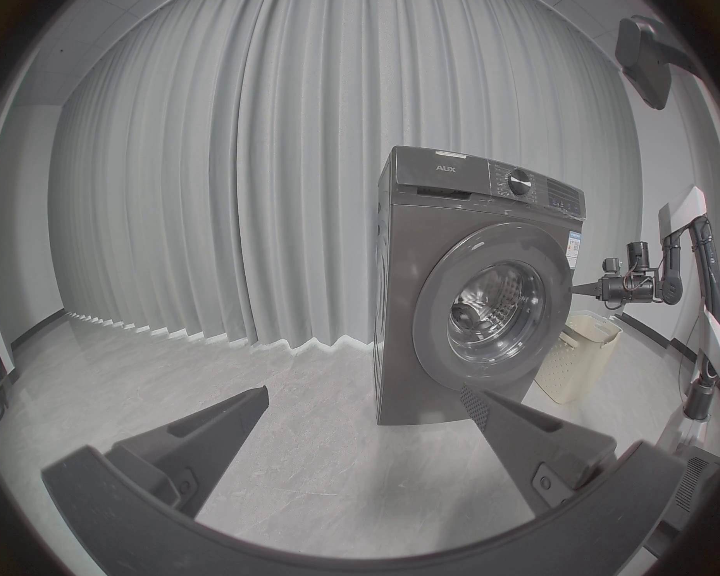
How far from the camera would you say the spot at pixel (372, 142) is? Measure in millimeters.
Answer: The distance between the lens and the spot at pixel (372, 142) is 769 mm.
Estimate the camera's range to the spot at pixel (287, 183). Measure in millimeters.
Answer: The spot at pixel (287, 183) is at a depth of 830 mm.
How far apart, point to point, are the spot at pixel (248, 223) and the spot at pixel (343, 295)? Measure in millimeters.
Answer: Measured point to point, the spot at pixel (248, 223) and the spot at pixel (343, 295) are 595 mm apart.
